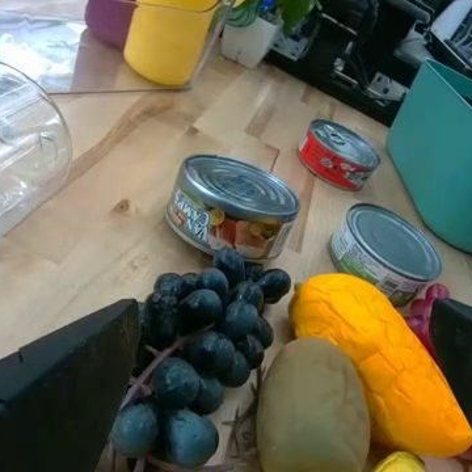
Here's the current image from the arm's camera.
[INFO] required lateral move for the brown-green fruit at (x=312, y=407): Right
[INFO] fingers to the brown-green fruit at (x=312, y=407) forward along the approach axis: 4.3 centimetres
[INFO] Image-frame vertical shift to point the jaws at the brown-green fruit at (x=312, y=407): Down
